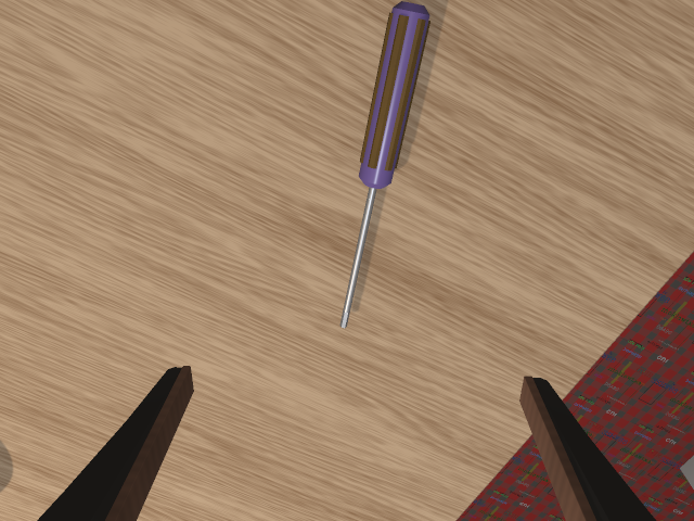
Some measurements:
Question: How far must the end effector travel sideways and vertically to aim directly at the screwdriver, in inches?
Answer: You'd go 0.5 inches right and 1.0 inches up.

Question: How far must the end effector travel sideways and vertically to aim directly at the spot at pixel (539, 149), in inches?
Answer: You'd go 3.3 inches right and 0.3 inches up.

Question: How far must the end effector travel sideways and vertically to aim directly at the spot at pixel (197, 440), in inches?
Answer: You'd go 4.0 inches left and 7.0 inches down.

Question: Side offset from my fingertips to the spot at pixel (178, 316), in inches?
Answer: That's 4.0 inches left.

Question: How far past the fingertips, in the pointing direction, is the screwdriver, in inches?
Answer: 5.9 inches from the fingertips.

